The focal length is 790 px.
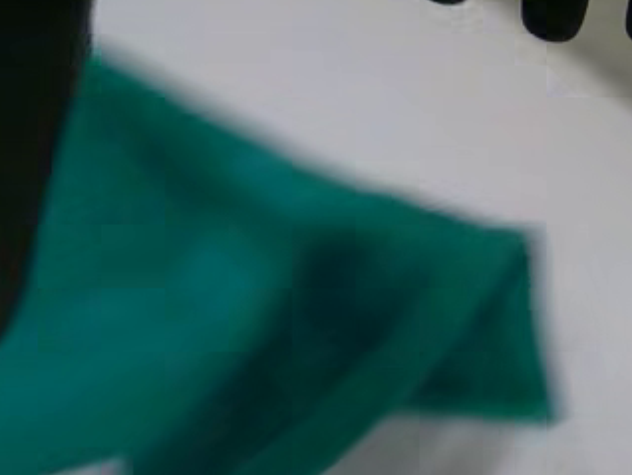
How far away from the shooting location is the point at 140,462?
0.244m

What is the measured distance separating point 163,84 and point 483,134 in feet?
0.644

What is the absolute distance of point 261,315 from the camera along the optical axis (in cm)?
29.8

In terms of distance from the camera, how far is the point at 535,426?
31.6 centimetres

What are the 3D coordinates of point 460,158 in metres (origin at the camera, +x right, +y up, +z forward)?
(0.082, 0.045, 0.445)

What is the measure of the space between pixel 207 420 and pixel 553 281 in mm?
212

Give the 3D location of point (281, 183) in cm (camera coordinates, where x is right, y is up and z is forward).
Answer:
(-1.4, 2.2, 34.3)

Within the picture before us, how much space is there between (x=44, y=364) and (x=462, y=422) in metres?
0.153

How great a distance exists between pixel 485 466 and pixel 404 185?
0.528 ft

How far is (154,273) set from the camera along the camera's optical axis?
0.300 meters

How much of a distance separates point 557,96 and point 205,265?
351 mm

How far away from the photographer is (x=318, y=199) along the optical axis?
0.342 metres

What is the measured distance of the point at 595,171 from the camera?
0.506 m

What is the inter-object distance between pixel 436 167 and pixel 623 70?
0.275m

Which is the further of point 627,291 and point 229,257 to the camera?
point 627,291

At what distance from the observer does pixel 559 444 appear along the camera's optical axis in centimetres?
31.4

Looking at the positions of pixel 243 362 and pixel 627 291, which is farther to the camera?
pixel 627 291

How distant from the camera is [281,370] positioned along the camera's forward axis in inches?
11.23

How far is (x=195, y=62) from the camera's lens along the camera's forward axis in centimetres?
40.4

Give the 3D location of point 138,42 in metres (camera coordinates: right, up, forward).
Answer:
(-0.083, 0.091, 0.394)
